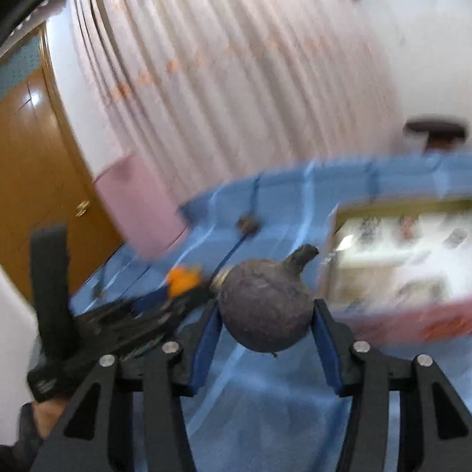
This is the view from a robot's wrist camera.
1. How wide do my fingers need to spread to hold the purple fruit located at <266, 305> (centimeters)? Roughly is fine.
I'd put it at 5 centimeters.
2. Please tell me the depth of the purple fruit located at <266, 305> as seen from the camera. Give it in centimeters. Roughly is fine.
The purple fruit located at <266, 305> sits about 10 centimeters away.
